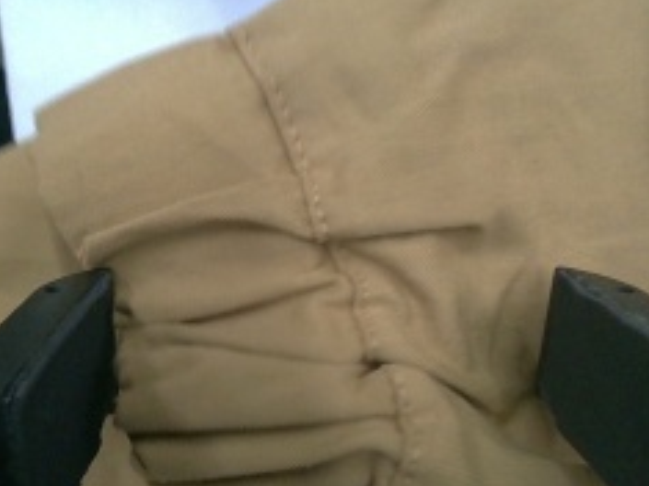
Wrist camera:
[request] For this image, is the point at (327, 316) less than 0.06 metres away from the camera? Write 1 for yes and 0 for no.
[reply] 0
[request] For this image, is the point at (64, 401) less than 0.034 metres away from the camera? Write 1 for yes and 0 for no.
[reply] 0
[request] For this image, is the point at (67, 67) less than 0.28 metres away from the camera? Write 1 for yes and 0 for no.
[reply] 1
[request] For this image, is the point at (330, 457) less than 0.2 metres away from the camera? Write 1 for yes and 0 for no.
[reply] 1
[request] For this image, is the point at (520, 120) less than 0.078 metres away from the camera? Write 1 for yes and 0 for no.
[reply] 0
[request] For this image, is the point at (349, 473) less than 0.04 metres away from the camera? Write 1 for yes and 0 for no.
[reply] 0
